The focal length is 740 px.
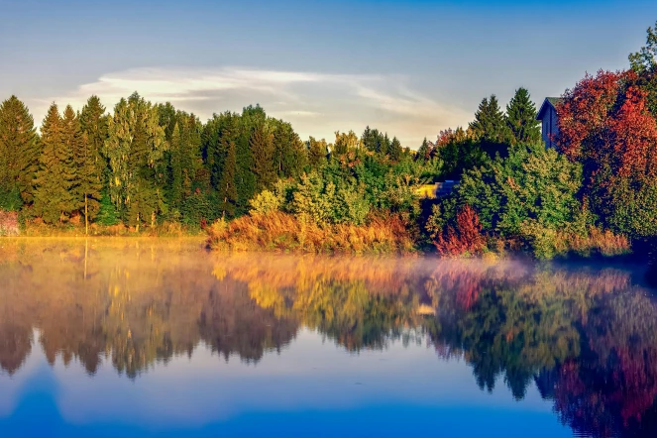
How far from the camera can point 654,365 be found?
12085 mm

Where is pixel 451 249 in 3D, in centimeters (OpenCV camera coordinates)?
(502, 123, 2998)

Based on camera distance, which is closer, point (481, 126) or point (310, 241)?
point (310, 241)

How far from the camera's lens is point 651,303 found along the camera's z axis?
17.9 m

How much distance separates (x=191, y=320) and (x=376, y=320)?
401 cm

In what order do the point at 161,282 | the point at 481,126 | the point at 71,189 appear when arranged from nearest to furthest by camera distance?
the point at 161,282 < the point at 71,189 < the point at 481,126

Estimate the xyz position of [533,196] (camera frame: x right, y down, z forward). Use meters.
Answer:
(8.11, -0.88, 29.03)

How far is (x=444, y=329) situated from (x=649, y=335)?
397 cm

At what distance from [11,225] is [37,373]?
40304 mm

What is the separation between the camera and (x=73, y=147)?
4844cm

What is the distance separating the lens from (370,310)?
57.2 ft

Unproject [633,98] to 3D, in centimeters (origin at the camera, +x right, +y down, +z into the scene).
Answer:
(1177, -464, 2832)

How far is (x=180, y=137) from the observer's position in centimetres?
5123

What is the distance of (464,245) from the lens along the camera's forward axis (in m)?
29.8

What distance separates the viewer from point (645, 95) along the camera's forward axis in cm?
2860

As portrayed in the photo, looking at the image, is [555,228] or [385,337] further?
[555,228]

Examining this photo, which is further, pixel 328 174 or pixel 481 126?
pixel 481 126

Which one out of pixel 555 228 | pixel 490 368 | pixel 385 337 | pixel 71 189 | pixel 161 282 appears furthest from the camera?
pixel 71 189

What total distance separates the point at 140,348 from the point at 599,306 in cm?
1093

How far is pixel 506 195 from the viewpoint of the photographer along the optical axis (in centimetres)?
2922

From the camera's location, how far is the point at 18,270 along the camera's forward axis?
84.9ft

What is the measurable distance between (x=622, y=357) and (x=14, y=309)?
43.0 feet

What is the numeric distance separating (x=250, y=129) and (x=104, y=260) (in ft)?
88.2
